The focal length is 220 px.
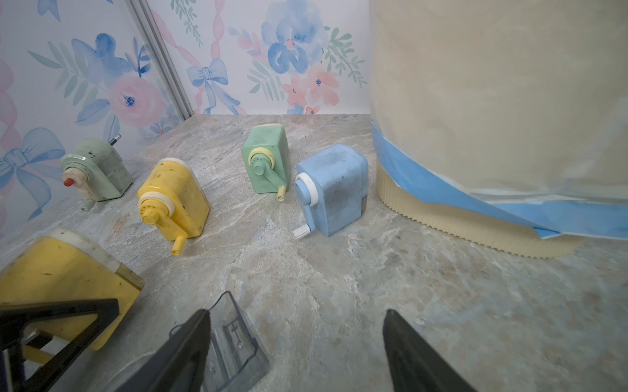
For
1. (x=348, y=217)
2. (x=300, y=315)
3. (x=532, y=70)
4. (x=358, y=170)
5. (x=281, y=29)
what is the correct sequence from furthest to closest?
1. (x=281, y=29)
2. (x=348, y=217)
3. (x=358, y=170)
4. (x=300, y=315)
5. (x=532, y=70)

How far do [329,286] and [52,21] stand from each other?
2.262ft

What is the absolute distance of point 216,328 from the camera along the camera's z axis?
0.673ft

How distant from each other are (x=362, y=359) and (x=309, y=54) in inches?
21.12

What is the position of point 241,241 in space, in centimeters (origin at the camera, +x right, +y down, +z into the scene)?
(-7.5, 5.4, 28.1)

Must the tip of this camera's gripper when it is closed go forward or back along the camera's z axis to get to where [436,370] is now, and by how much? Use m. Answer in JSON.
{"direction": "back", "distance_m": 0.034}

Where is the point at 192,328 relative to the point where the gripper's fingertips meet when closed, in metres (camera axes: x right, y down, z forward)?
(-0.040, -0.005, -0.014)

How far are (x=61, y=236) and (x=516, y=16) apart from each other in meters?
0.324

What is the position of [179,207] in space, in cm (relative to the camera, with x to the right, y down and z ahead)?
(-14.2, 1.2, 26.0)

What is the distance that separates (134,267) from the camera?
0.907 feet

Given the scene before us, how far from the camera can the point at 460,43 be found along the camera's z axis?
125mm

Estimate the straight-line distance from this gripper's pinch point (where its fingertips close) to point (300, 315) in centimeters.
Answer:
12.1

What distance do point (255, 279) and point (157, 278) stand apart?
0.121m

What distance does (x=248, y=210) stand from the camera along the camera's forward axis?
32.4 centimetres

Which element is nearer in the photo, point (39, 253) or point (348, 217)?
point (39, 253)

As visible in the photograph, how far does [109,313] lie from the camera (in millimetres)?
184

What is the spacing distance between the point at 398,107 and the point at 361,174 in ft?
0.234

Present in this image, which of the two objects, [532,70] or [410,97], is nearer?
[532,70]

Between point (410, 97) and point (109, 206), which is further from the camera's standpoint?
point (109, 206)

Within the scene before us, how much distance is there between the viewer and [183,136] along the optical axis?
0.567 meters

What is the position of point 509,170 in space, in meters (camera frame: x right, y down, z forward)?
(0.136, -0.016, 0.142)

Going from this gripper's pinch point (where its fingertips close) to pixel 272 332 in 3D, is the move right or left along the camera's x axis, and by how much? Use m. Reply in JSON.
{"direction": "left", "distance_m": 0.025}

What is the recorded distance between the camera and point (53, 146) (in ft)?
1.499

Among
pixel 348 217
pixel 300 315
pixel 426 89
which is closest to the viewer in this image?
pixel 426 89

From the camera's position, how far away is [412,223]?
0.260m

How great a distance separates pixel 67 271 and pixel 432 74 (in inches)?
11.77

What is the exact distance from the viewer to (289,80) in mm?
552
